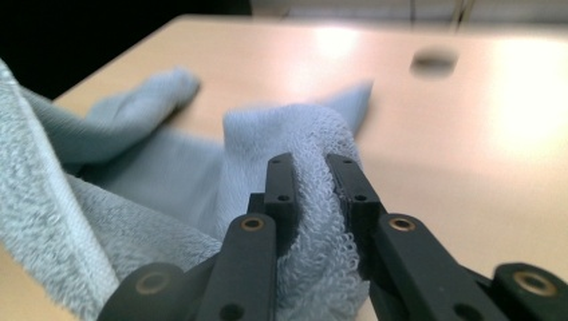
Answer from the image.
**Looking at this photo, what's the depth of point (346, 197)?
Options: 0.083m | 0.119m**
0.083m

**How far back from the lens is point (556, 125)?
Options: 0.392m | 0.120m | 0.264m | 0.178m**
0.264m

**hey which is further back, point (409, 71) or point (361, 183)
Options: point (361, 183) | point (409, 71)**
point (409, 71)

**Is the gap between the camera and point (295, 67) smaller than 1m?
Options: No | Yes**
Yes

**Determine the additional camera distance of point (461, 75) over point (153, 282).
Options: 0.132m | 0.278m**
0.278m

